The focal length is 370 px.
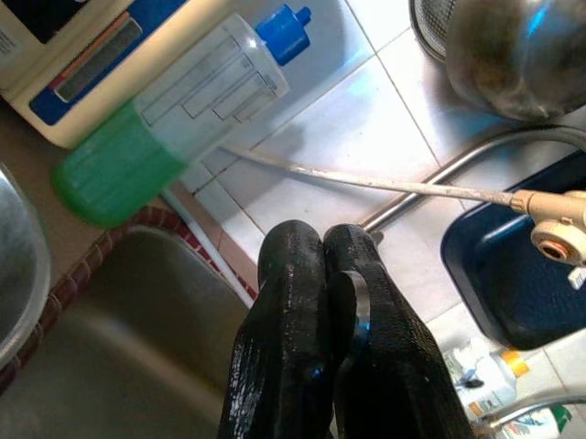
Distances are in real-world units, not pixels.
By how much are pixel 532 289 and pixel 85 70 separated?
56.4 cm

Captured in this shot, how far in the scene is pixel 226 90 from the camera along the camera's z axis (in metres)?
0.224

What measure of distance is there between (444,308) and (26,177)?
0.546m

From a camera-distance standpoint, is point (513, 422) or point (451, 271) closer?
point (451, 271)

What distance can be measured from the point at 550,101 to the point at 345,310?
371 mm

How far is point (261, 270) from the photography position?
0.274 feet

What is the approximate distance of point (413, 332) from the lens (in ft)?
0.200

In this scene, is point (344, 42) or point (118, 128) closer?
point (118, 128)

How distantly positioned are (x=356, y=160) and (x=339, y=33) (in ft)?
0.468

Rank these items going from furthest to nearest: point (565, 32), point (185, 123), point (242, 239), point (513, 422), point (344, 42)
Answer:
point (513, 422) > point (242, 239) > point (344, 42) > point (565, 32) > point (185, 123)

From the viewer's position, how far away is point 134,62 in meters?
0.220

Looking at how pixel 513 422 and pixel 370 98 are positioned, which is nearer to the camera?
pixel 370 98

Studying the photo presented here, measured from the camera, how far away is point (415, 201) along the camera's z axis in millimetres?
452

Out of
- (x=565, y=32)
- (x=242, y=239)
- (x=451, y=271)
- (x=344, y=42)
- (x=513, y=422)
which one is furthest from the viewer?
(x=513, y=422)

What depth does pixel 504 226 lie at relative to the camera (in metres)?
0.459

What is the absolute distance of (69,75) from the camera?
21.9 centimetres

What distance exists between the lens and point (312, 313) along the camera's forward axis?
6.3cm

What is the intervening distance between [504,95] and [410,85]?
115 millimetres

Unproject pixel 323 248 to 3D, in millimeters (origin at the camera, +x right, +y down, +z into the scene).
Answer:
(7, 7, 92)

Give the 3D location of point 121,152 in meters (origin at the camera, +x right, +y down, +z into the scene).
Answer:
(-0.113, -0.044, 0.234)

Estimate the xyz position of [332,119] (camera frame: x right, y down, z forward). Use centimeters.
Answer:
(4.2, -11.8, 42.6)

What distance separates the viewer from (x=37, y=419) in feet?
0.962

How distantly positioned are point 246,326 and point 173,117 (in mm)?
195
